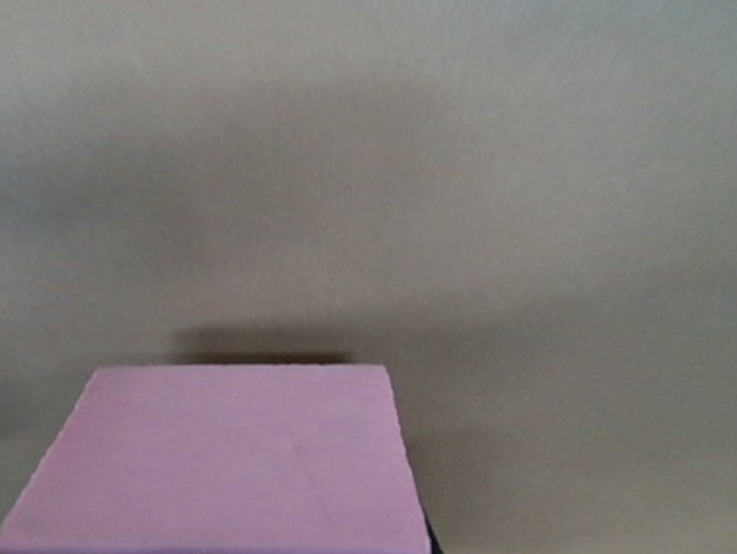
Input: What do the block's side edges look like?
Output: They look slightly jagged, with small notches along them.
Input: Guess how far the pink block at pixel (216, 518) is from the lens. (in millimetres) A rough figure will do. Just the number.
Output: 106
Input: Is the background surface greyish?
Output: Yes, it's greyish.
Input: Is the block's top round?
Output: No, it has four straight sides.
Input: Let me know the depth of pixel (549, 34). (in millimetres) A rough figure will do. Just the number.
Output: 157
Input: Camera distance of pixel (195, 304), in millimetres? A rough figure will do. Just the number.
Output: 172
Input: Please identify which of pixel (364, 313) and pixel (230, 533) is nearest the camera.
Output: pixel (230, 533)
